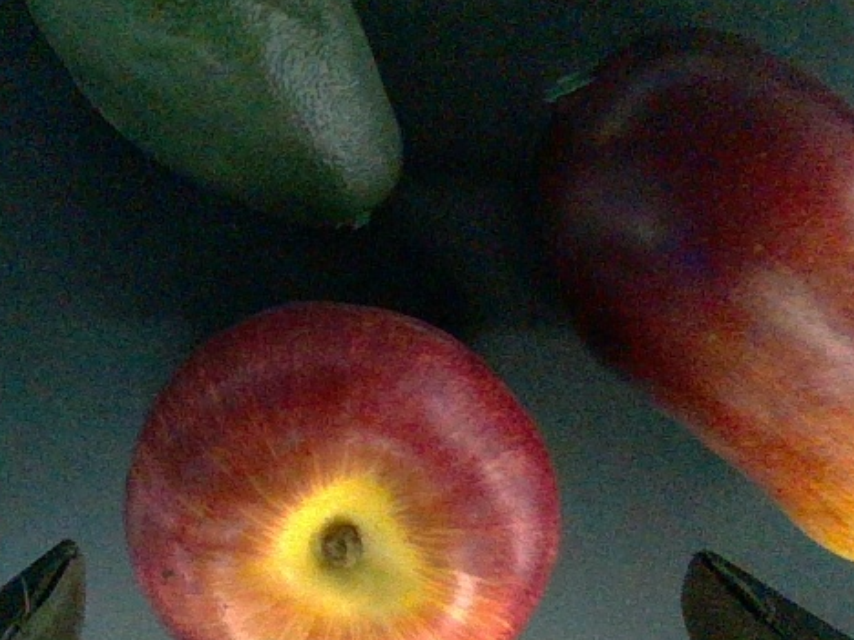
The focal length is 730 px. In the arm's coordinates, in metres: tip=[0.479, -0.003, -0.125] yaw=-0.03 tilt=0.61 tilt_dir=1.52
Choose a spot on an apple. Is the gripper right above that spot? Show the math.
Apple: pixel (342, 509)
Going straight down, the gripper lands at: (369, 557)
Error right in the image ≈ -0.004 m
Error up in the image ≈ 0.008 m
Image right, in the arm's axes = (cos(yaw), sin(yaw)) = (cos(-0.03), sin(-0.03)) = (1.000, -0.030)
Image up, in the arm's axes = (-sin(yaw), cos(yaw)) = (0.030, 1.000)
Move = error right × image right + error up × image up = -0.004 × (1.000, -0.030) + 0.008 × (0.030, 1.000) = (-0.004, 0.008) m
New position = tip + move = (0.479, -0.003) + (-0.004, 0.008) = (0.475, 0.005) m
Distance to move = √((-0.004)² + 0.008²) = 0.009 m
Lined up (within 0.02 m)? 0.009 < 0.02, so yes
